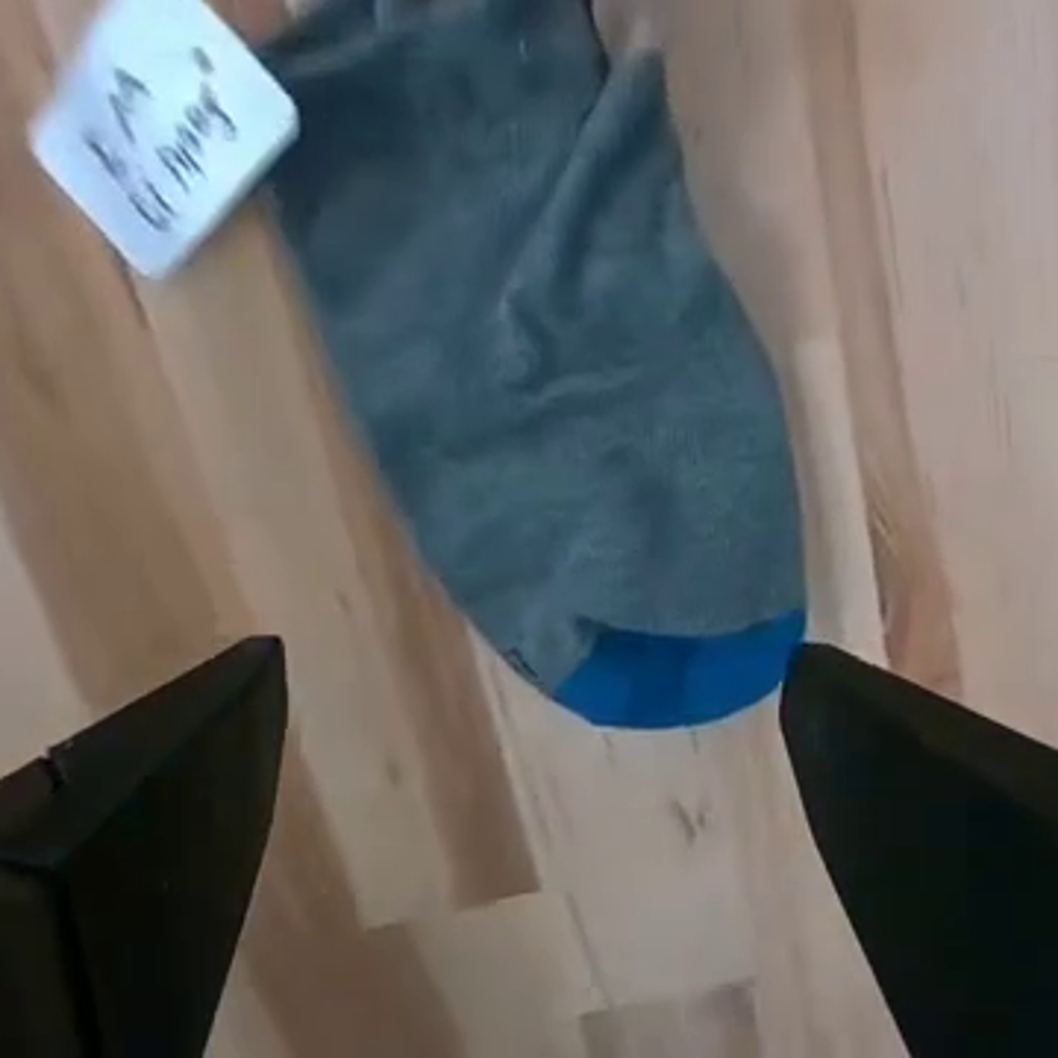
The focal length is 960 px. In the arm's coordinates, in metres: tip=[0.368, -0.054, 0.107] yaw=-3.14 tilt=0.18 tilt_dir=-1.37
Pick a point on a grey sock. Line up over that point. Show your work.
Grey sock: at (551, 368)
Where the gripper would land: (521, 554)
Error right in the picture ≈ 0.005 m
Error up in the picture ≈ 0.038 m
Picture right, in the arm's axes = (cos(yaw), sin(yaw)) = (cos(-3.14), sin(-3.14)) = (-1.000, -0.002)
Picture up, in the arm's axes = (-sin(yaw), cos(yaw)) = (0.002, -1.000)
Move = error right × picture right + error up × picture up = 0.005 × (-1.000, -0.002) + 0.038 × (0.002, -1.000) = (-0.005, -0.038) m
New position = tip + move = (0.368, -0.054) + (-0.005, -0.038) = (0.363, -0.092) m
Distance to move = √((-0.005)² + (-0.038)²) = 0.038 m
Lined up before moving (within 0.02 m)? 0.038 ≥ 0.02, so no
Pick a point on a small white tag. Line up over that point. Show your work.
Small white tag: at (166, 127)
Where the gripper would land: (521, 554)
Error right in the picture ≈ -0.065 m
Error up in the picture ≈ 0.081 m
Picture right, in the arm's axes = (cos(yaw), sin(yaw)) = (cos(-3.14), sin(-3.14)) = (-1.000, -0.002)
Picture up, in the arm's axes = (-sin(yaw), cos(yaw)) = (0.002, -1.000)
Move = error right × picture right + error up × picture up = -0.065 × (-1.000, -0.002) + 0.081 × (0.002, -1.000) = (0.065, -0.081) m
New position = tip + move = (0.368, -0.054) + (0.065, -0.081) = (0.433, -0.135) m
Distance to move = √(0.065² + (-0.081)²) = 0.104 m
Lined up before moving (within 0.02 m)? 0.104 ≥ 0.02, so no
